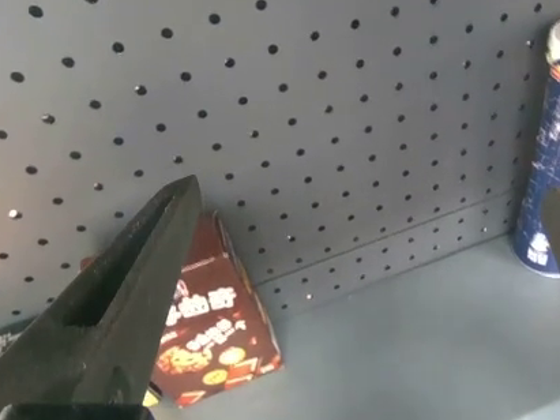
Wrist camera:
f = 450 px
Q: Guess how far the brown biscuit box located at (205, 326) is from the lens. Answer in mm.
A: ~296 mm
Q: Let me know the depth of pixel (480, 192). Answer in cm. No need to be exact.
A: ~36 cm
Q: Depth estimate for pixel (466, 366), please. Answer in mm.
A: ~325 mm
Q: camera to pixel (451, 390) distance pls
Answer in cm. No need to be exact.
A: ~31 cm
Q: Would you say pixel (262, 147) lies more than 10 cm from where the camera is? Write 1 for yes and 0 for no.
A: 1
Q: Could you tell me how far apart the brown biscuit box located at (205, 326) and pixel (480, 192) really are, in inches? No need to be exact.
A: ~9 in
